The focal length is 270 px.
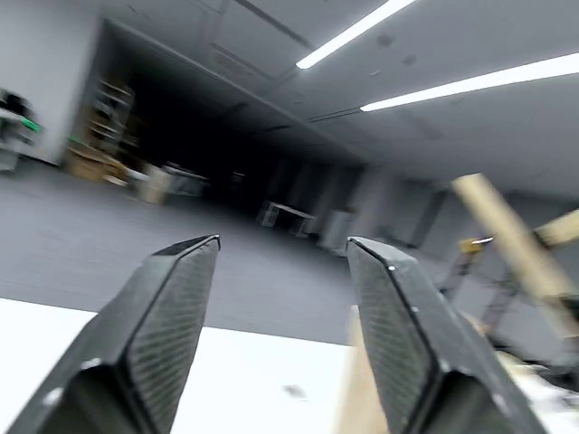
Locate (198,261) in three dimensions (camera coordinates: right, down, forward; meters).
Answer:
(-0.027, 0.009, 0.082)

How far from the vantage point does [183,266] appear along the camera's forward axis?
0.07 meters

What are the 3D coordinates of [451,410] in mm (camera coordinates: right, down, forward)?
(29, 32, 49)

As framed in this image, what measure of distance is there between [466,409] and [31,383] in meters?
0.41

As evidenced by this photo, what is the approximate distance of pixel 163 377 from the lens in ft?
0.20

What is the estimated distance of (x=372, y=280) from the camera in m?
0.07

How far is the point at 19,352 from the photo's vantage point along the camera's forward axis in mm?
317

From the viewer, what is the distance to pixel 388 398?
64 millimetres

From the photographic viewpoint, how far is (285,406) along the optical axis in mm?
408

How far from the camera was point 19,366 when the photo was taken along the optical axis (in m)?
0.30

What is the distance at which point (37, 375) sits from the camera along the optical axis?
30.1cm

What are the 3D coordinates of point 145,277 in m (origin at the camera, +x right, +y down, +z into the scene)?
(-0.034, 0.011, 0.066)

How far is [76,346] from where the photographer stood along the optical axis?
0.05 metres

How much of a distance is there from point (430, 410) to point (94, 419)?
6.0 centimetres
